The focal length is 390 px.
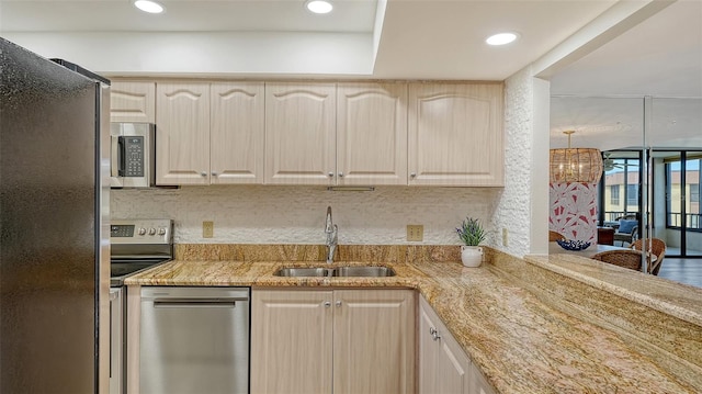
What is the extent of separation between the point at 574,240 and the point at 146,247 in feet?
12.9

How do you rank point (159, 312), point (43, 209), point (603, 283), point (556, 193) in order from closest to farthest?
point (43, 209), point (603, 283), point (159, 312), point (556, 193)

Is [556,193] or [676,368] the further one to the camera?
[556,193]

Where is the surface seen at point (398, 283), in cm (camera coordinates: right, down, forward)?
(26, 47, 214)

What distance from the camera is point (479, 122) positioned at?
250cm

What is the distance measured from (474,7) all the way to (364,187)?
139 cm

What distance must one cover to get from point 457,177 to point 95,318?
2046mm

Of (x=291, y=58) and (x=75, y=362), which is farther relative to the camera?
(x=291, y=58)

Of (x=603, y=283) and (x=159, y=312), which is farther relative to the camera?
(x=159, y=312)

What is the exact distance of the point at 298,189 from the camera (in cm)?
277

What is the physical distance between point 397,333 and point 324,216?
97 cm

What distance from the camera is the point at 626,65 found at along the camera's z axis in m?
2.28

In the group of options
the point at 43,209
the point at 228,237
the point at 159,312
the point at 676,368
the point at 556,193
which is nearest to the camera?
the point at 43,209

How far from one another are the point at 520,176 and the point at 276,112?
1515mm

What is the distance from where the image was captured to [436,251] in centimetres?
276

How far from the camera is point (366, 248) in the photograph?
275cm

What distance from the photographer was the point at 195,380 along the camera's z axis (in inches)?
84.7

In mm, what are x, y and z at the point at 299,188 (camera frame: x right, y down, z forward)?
(-361, -62, 2771)

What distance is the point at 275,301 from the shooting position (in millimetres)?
2164

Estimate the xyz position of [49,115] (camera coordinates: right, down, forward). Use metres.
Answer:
(-0.66, -0.18, 0.86)

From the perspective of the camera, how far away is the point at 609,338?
1.35 m

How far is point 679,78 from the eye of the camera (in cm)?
254

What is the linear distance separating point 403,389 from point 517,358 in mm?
1192
